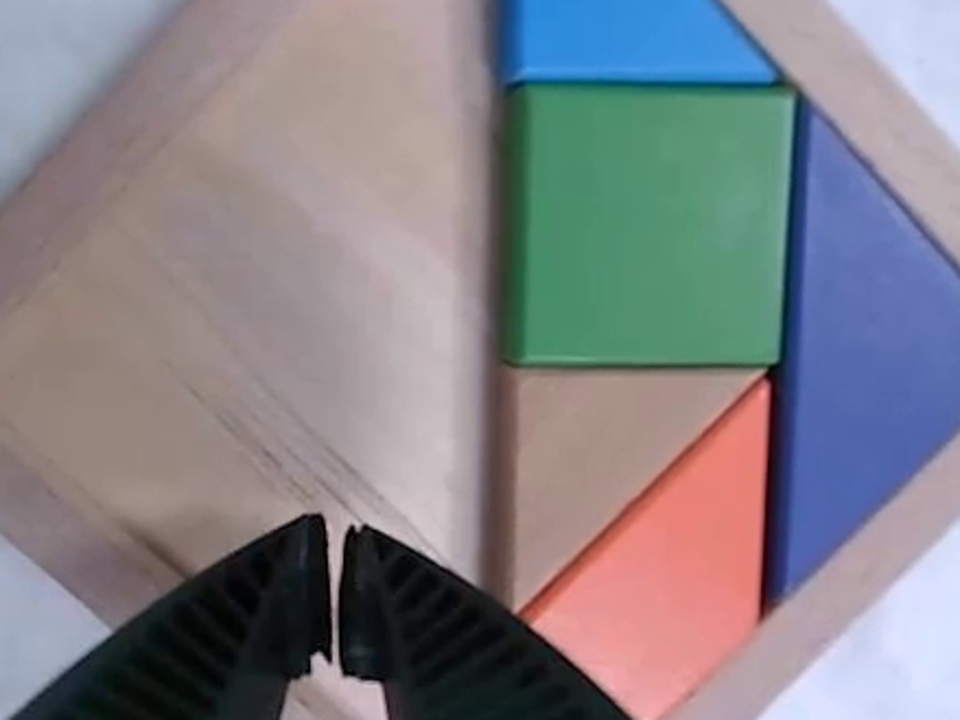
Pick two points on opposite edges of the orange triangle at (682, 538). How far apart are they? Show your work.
Actual size ~ 2.4 cm
Opposite edges: (642, 496), (758, 618)
Apparent size = sqrt((758 - 642)**2 + (618 - 496)**2) = 168 px
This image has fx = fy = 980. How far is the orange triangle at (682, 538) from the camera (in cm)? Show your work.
Depth = focal length * actual size / apparent size = 980 * 2.4 / 168 = 14.0 cm
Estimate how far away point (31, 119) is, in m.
0.127
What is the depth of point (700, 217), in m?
0.126
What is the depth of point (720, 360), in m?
0.128
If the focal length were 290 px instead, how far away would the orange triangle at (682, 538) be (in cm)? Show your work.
Depth = focal length * actual size / apparent size = 290 * 2.4 / 168 = 4.1 cm
